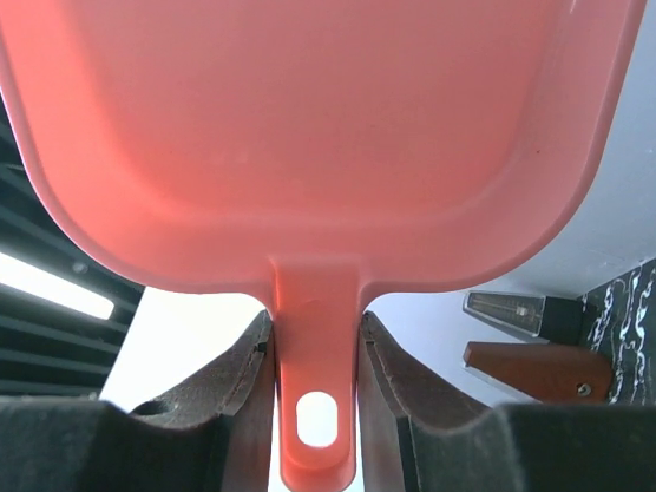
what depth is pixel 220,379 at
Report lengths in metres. 0.088 m
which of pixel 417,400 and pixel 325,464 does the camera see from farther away pixel 325,464
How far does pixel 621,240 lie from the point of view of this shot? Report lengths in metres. 0.633 m
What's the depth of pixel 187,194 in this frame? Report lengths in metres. 0.140 m
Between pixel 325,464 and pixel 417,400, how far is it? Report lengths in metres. 0.087 m
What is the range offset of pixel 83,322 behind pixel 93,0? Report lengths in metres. 2.809 m
